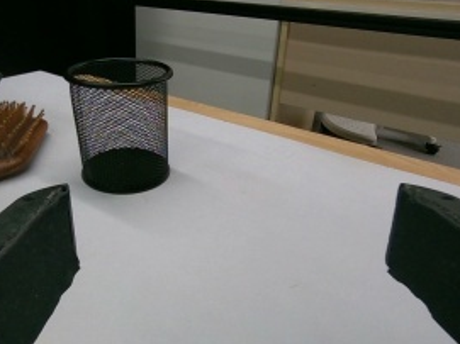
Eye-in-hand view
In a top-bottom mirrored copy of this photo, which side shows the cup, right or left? left
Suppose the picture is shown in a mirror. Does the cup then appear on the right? yes
